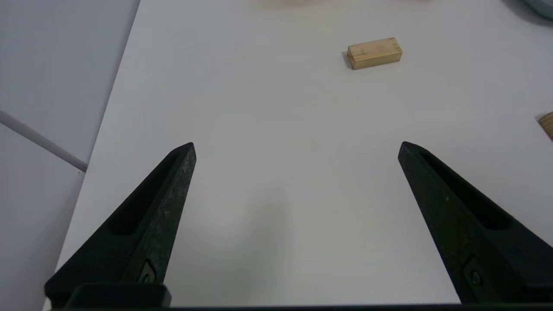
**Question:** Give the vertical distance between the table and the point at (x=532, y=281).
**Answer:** About 189 mm

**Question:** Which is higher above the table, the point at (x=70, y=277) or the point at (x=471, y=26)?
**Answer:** The point at (x=70, y=277)

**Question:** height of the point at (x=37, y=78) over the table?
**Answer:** About 91 mm

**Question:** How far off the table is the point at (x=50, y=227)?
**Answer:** About 17 mm

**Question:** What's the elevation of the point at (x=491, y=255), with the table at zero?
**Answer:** About 182 mm

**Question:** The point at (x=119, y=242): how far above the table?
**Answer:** About 195 mm

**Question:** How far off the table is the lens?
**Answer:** About 263 mm

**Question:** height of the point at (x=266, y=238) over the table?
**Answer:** About 0 mm

